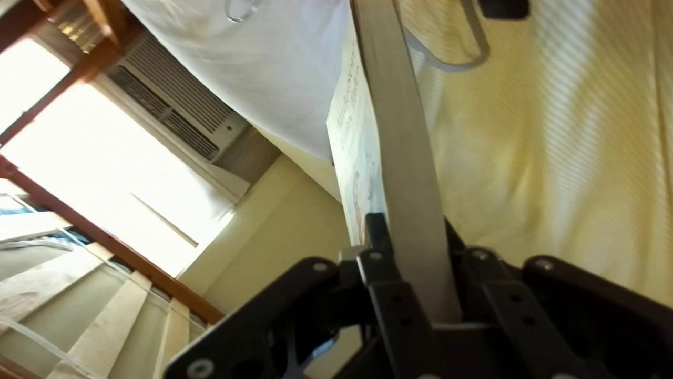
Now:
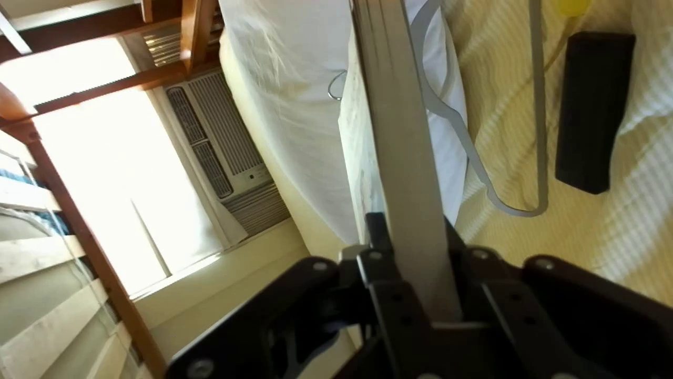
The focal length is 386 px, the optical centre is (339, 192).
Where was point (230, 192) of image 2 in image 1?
[216, 150]
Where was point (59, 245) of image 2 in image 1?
[84, 254]
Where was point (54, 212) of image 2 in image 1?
[66, 229]
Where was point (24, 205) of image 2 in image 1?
[33, 232]
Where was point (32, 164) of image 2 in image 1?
[24, 194]
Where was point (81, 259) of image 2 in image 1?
[111, 259]
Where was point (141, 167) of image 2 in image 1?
[124, 159]
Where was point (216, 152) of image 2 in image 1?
[185, 117]
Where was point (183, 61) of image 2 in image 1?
[108, 38]
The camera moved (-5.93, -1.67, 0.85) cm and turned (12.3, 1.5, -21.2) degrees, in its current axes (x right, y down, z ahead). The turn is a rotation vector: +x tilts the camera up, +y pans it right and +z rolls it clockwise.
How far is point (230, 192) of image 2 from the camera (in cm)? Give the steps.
Same point in image 1: (216, 150)
Lens distortion: small
With the camera's turn undone = (216, 150) rotated by (-12.3, -1.5, 21.2) degrees = (215, 188)
Shift in x = 215 - 230 = -15 px
Pixels from centre = 215 - 339 = -124 px
Depth = (focal length * move right - pixels from centre * move ahead) / shift = (386 * (-5.93) - (-124) * 0.85) / (-15) = (-2288.98 - (-105.4)) / (-15) = -2183.58 / (-15) = 145.6 cm
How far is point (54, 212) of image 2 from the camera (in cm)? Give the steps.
Same point in image 1: (66, 229)
Lens distortion: small
With the camera's turn undone = (66, 229) rotated by (-12.3, -1.5, 21.2) degrees = (36, 206)
Shift in x = 36 - 54 = -18 px
Pixels from centre = 36 - 339 = -303 px
Depth = (focal length * move right - pixels from centre * move ahead) / shift = (386 * (-5.93) - (-303) * 0.85) / (-18) = (-2288.98 - (-257.55)) / (-18) = -2031.43 / (-18) = 112.9 cm
